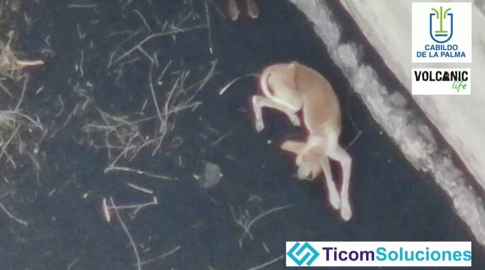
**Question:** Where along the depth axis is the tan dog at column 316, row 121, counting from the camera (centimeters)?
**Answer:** 388.6 cm.

